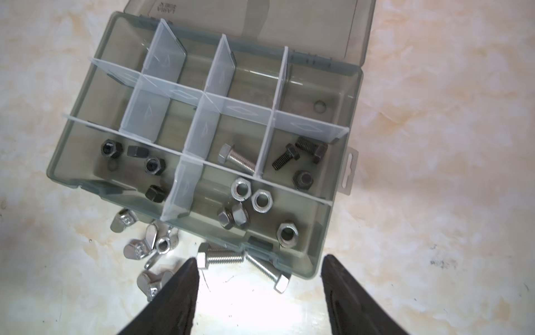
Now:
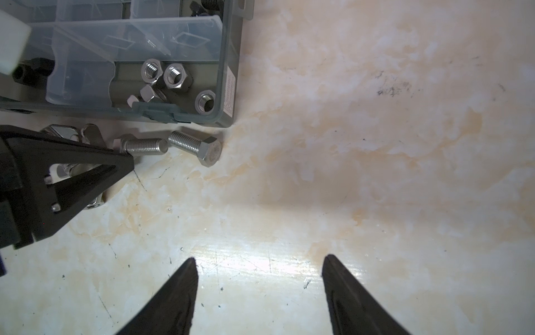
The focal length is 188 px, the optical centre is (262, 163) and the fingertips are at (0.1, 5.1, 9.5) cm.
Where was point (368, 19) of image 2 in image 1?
[429, 200]
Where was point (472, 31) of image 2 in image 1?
[510, 234]
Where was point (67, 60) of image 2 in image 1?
[180, 179]
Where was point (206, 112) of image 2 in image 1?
[285, 241]
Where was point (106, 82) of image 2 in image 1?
[195, 182]
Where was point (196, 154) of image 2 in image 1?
[271, 278]
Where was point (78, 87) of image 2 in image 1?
[180, 198]
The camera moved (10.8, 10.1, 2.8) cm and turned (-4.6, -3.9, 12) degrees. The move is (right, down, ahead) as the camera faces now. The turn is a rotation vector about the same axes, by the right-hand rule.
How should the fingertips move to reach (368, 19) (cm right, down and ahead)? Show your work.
Match in image 1: (429, 200)
Lens distortion: small, but non-square pixels can throw off triangulation
Depth ~ 17.2 cm
Right of the camera ~ 9.8 cm
Down from the camera ~ -12.3 cm
From the fingertips = (right, down, depth) - fingertips = (9.8, -12.3, 17.2) - (0.1, 5.1, 9.5) = (9.7, -17.4, 7.7) cm
Would the fingertips close on that exact spot? no
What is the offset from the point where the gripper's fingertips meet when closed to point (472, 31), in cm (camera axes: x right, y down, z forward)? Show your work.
Match in image 1: (510, 234)
Lens distortion: small, but non-square pixels can throw off triangulation
Depth ~ 15.8 cm
Right of the camera ~ 17.8 cm
Down from the camera ~ -10.3 cm
From the fingertips = (right, down, depth) - fingertips = (17.8, -10.3, 15.8) - (0.1, 5.1, 9.5) = (17.7, -15.4, 6.3) cm
Would the fingertips close on that exact spot? no
